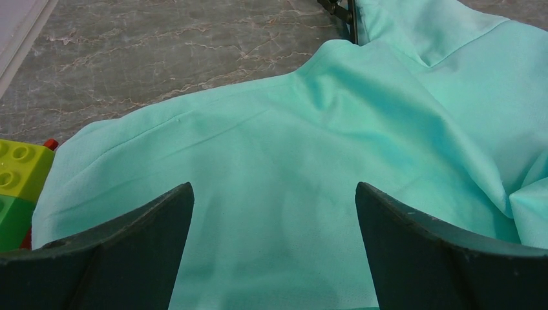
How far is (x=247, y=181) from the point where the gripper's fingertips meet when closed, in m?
0.05

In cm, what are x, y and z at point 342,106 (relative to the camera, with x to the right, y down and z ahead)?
(4.8, -3.6, 20.8)

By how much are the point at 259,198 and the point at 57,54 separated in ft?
0.75

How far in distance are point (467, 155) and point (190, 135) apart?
7.44 inches

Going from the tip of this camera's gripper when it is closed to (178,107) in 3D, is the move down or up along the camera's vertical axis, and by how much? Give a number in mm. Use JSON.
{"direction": "up", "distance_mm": 51}

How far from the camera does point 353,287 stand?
0.590 feet

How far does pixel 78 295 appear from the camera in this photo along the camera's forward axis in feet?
0.21

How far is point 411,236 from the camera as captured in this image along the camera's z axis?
0.09 meters

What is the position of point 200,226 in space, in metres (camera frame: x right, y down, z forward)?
(-0.053, 0.048, 0.190)

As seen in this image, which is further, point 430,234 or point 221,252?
point 221,252

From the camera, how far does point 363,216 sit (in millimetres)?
138

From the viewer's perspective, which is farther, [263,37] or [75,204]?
[263,37]

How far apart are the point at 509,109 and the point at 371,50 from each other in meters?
0.13

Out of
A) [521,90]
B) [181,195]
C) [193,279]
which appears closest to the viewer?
[181,195]

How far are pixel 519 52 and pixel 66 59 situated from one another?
1.306 ft

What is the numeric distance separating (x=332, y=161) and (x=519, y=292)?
15.7 cm

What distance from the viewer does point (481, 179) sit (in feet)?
0.62

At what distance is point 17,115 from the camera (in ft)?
0.73

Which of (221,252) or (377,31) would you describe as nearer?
(221,252)

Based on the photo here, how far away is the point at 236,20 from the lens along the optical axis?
279 mm

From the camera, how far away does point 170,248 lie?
11.5 centimetres

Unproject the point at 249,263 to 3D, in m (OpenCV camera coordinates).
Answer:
(-0.019, 0.072, 0.185)

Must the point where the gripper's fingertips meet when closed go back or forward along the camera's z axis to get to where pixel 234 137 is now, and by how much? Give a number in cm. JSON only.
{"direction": "forward", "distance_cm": 4.4}

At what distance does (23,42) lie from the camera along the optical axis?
25.4 cm

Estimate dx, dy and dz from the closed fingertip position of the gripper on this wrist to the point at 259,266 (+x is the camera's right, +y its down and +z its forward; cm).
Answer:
(-1.1, 5.5, 3.5)

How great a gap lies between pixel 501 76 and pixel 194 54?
0.27m

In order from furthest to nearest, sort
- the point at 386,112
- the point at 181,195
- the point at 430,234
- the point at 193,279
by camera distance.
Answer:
the point at 386,112
the point at 193,279
the point at 181,195
the point at 430,234
